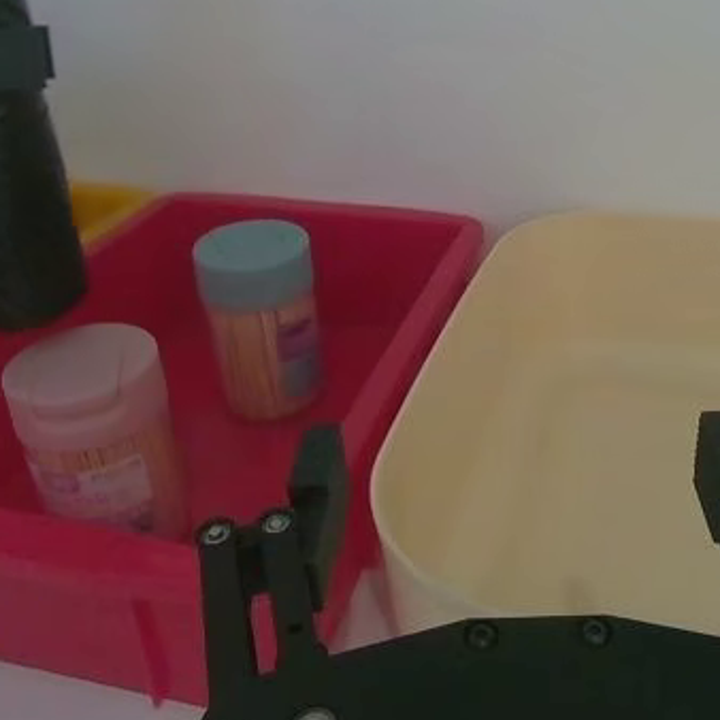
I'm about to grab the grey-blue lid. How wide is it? 4.6cm
